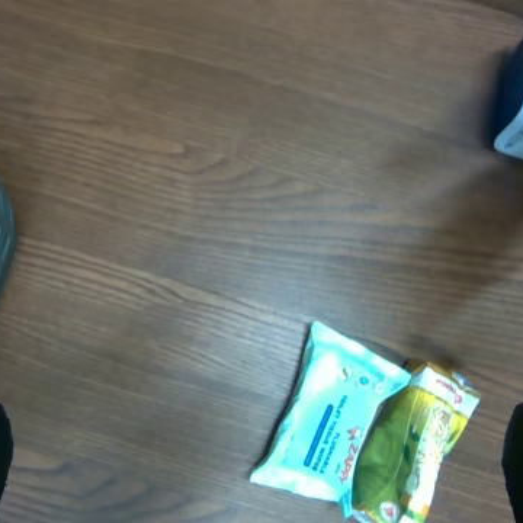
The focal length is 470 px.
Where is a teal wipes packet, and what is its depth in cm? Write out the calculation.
Position in the image: (346, 379)
Edges: (302, 494), (363, 346)
Span in pixels = sqrt((363 - 302)^2 + (494 - 346)^2) = 160 px
Physical span: about 12.3 cm
Depth = focal length * physical span / span in pixels = 470 * 12.3 / 160 = 36.1 cm
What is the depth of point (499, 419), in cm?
40.3
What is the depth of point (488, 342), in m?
0.417
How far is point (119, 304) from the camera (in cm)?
39.5
